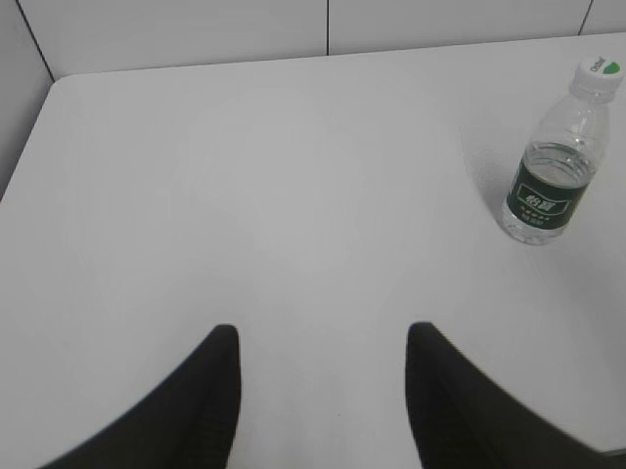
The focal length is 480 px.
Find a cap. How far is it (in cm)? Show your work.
Position in the image: (599, 75)
Opposite edges: (592, 94), (606, 57)
Span in pixels = √((606 − 592)² + (94 − 57)²) = 40 px
True span ≈ 2.9 cm
Depth = focal length × true span ÷ span in pixels = 480 × 2.9 ÷ 40 = 34.8 cm
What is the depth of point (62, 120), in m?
0.626
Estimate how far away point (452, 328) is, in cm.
40.1
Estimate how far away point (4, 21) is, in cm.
58.5
